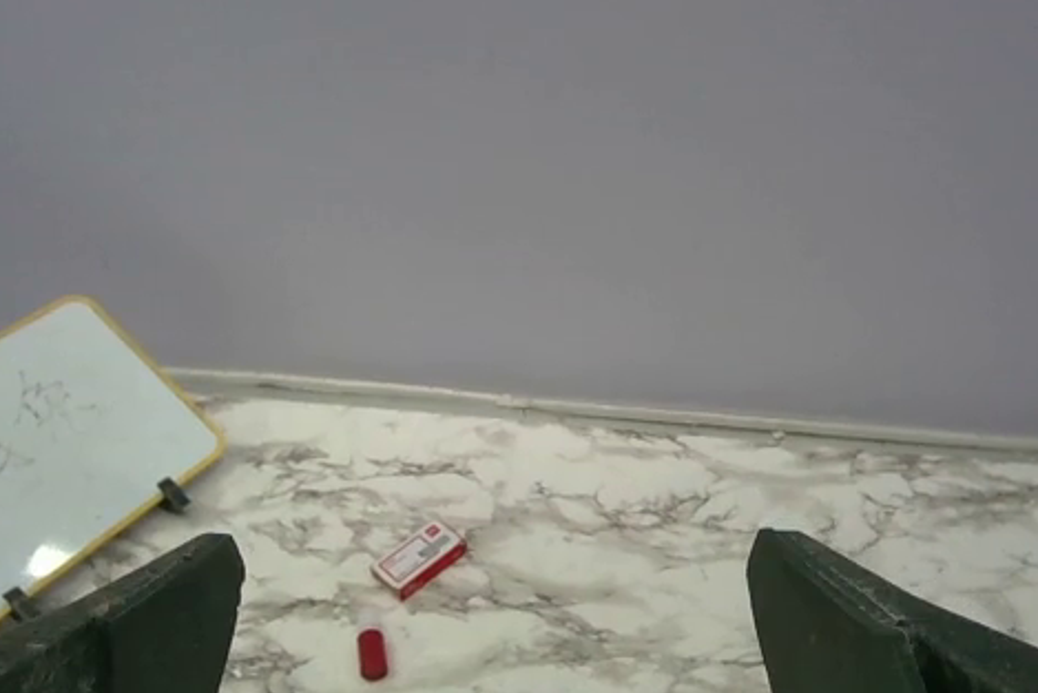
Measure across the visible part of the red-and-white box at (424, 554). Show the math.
Actual size ≈ 6.9 cm
Endpoints: (386, 584), (455, 531)
Size in pixels = √((455 - 386)² + (584 - 531)²) = 87 px
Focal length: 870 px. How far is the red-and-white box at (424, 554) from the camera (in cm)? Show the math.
Depth = focal length × actual size / size in pixels = 870 × 6.9 / 87 = 69.0 cm
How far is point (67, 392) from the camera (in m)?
0.77
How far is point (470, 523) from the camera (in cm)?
73.9
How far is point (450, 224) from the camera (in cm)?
74.9
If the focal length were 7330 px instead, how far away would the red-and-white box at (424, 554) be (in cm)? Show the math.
Depth = focal length × actual size / size in pixels = 7330 × 6.9 / 87 = 581.3 cm
